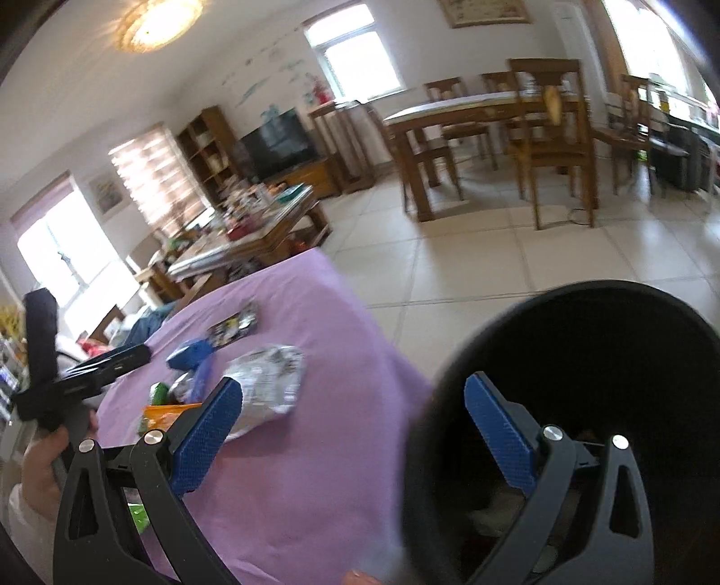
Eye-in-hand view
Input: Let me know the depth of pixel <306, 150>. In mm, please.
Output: 2981 millimetres
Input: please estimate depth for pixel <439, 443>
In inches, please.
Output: 6.2 inches
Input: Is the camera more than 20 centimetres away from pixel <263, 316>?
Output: yes
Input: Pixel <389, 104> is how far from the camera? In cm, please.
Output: 251.6 centimetres
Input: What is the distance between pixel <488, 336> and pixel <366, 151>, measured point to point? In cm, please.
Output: 326.5 centimetres
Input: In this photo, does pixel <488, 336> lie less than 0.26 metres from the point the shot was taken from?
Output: yes
